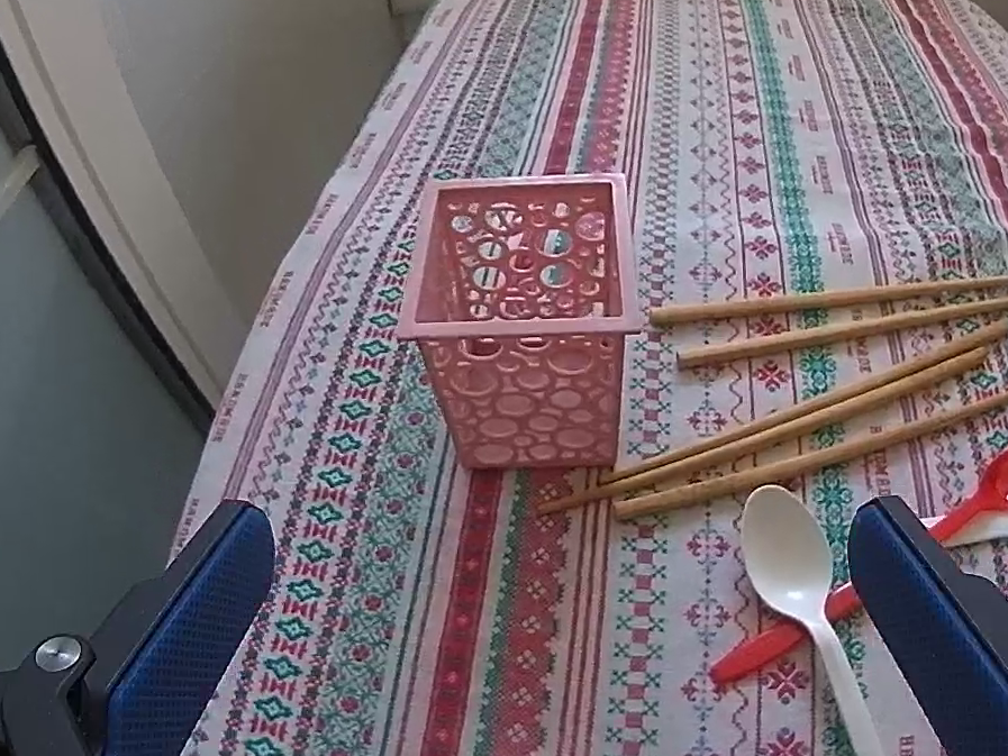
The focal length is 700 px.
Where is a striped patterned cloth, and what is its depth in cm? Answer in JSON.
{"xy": [469, 745], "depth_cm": 21.8}
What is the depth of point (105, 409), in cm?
36.2
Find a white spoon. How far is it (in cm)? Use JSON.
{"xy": [787, 553], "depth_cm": 25.3}
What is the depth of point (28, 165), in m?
0.276
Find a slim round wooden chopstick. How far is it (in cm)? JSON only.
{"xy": [769, 345], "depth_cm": 33.0}
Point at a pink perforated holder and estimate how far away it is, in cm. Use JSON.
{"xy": [512, 365], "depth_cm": 23.9}
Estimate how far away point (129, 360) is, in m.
0.390
